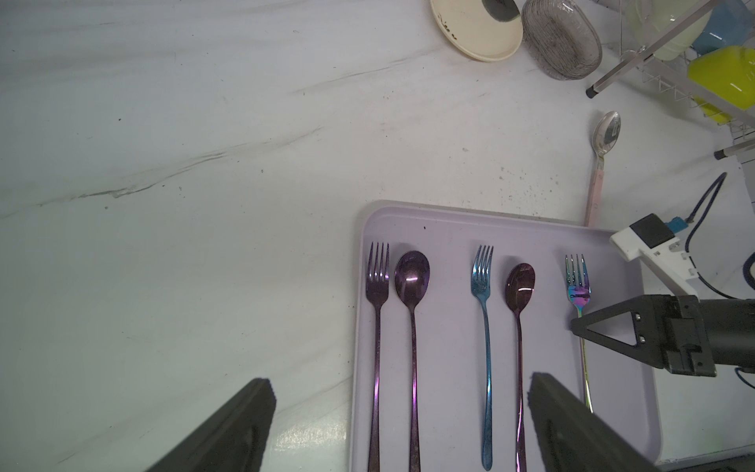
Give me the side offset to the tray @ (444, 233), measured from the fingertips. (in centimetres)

Right by 7.2 centimetres

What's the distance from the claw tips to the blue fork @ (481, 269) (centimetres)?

23.9 centimetres

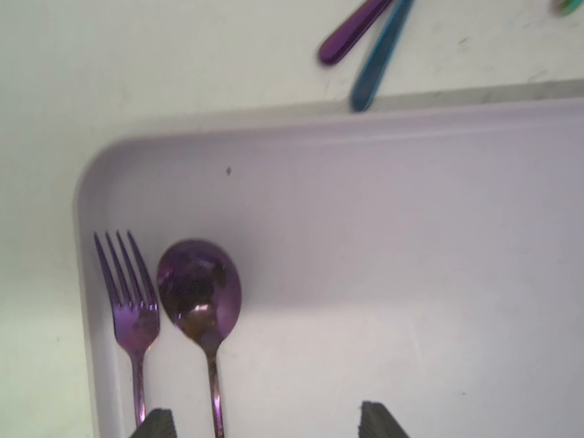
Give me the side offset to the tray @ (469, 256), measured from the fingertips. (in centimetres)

Right by 10.8 centimetres

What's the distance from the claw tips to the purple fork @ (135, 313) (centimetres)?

8.0 centimetres

